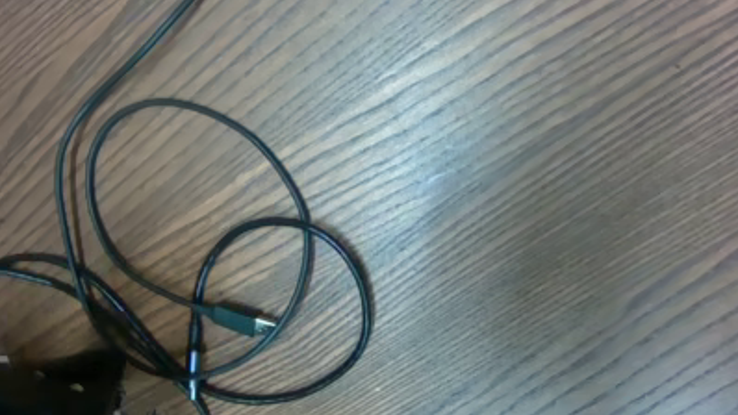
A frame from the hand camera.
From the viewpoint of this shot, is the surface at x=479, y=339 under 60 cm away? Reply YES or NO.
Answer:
YES
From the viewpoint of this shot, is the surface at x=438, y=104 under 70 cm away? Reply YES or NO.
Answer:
YES
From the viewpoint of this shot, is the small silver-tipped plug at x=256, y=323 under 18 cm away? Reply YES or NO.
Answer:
NO
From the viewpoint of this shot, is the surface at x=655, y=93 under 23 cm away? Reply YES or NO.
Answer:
NO
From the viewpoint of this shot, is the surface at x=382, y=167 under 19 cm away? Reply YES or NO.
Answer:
NO
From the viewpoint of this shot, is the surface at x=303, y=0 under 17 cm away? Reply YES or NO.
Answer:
NO
